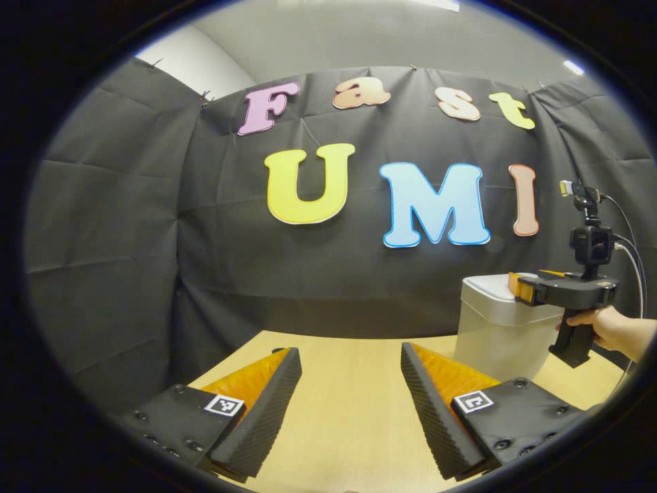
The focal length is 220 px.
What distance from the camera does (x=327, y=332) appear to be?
77.4 centimetres

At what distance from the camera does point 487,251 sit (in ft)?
2.077

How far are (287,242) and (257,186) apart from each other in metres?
0.286

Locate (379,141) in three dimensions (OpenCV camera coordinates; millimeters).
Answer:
(181, -447, 716)

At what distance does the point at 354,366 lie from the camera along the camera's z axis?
565 millimetres

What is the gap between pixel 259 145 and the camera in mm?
810

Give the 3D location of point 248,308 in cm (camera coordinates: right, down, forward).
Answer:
(-33.3, 28.5, 82.9)

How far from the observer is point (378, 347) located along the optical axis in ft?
2.238

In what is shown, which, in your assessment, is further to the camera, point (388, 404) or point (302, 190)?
point (302, 190)

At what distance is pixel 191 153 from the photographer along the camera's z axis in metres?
0.879

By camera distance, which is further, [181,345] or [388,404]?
[181,345]

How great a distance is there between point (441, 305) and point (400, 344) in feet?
0.709

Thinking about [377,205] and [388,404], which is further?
[377,205]

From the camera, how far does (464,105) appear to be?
0.628 meters

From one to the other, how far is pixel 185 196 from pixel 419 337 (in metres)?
1.236

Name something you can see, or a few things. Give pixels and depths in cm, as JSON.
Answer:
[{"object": "wooden desktop", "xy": [348, 411], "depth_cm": 35.4}, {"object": "white garbage bin", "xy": [495, 329], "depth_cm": 27.3}]

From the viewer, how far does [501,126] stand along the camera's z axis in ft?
1.958

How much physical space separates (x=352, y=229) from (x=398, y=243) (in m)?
0.165
